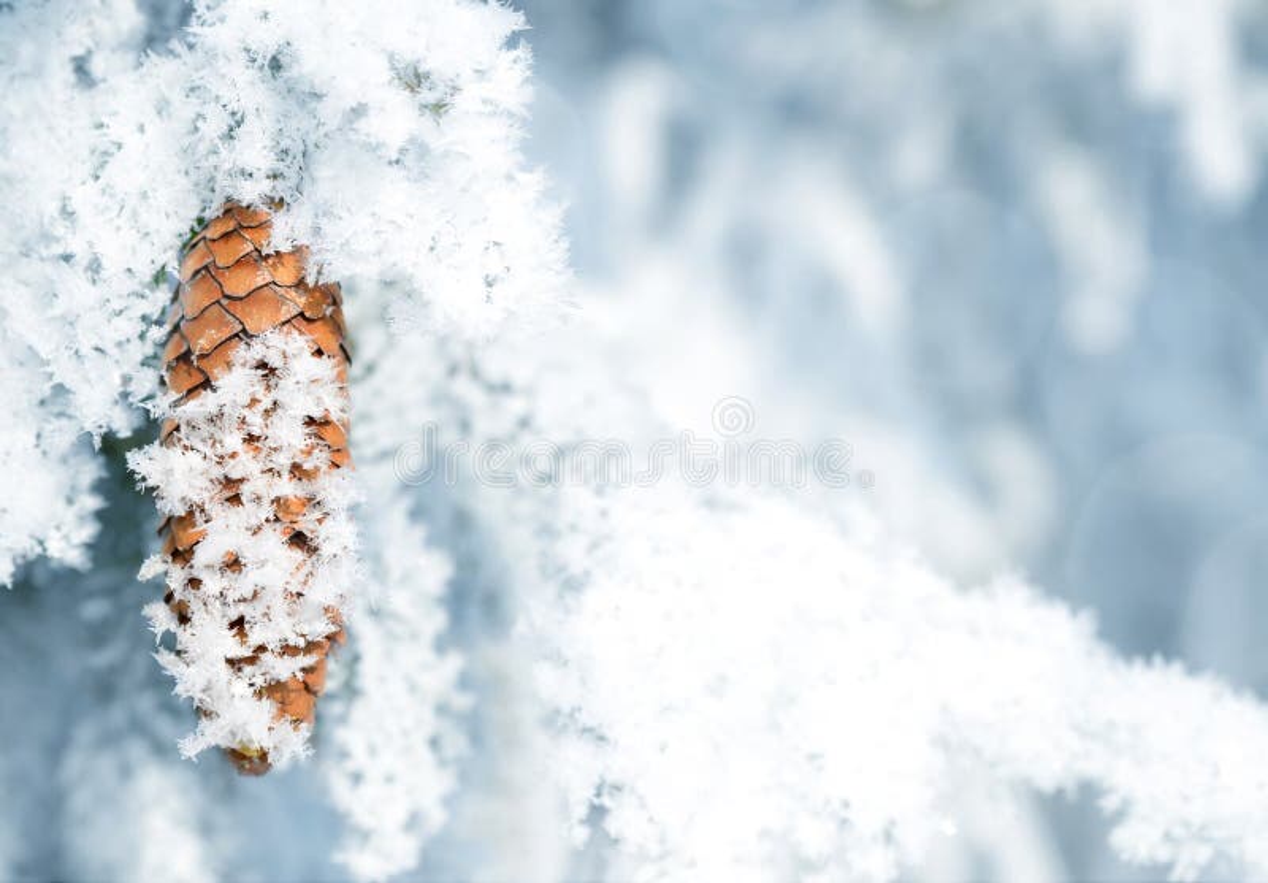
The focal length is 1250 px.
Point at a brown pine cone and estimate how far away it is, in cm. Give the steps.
Position in the image: (195, 366)
Edge pixels: (243, 210), (262, 771)
Size in pixels = √((262 - 243)² + (771 - 210)²) = 561 px
Physical size ≈ 11.8 cm
Distance from the camera = focal length × physical size / size in pixels = 1250 × 11.8 / 561 = 26.3 cm
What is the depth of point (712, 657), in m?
0.315
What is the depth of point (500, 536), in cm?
34.4
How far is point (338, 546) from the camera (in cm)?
26.5
